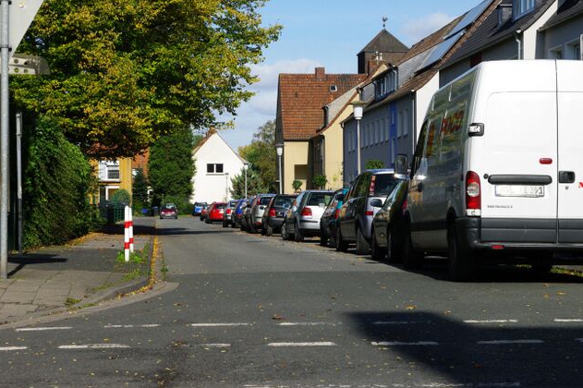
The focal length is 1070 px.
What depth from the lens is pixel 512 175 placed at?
13534mm

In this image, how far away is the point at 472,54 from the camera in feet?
159

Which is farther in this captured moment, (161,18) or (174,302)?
(161,18)

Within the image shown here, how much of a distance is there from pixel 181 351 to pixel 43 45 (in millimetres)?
30569

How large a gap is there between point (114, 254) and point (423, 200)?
281 inches

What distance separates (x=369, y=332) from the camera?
360 inches

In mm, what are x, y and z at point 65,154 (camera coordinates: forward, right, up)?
(25745, -5479, 950)

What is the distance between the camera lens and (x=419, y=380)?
6713 millimetres

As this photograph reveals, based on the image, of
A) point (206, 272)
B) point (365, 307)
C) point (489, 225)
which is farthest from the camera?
point (206, 272)

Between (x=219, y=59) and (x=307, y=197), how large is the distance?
732 centimetres

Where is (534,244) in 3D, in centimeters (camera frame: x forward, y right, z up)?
(1348, 305, -63)

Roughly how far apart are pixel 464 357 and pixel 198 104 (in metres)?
31.6

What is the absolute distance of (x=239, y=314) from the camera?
10.7 metres

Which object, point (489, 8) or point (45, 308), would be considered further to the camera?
point (489, 8)

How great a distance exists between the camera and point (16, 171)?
2214 centimetres

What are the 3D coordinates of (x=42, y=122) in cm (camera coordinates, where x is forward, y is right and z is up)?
(2404, -562, 162)

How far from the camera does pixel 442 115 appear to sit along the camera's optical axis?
15.5m

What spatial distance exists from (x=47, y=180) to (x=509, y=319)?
1578 cm

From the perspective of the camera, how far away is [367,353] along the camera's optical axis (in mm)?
7903

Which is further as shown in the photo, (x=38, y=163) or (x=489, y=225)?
(x=38, y=163)

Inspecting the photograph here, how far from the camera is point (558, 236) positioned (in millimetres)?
13496

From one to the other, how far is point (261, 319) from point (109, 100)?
82.3ft

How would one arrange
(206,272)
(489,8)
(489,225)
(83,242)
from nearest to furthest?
(489,225) < (206,272) < (83,242) < (489,8)
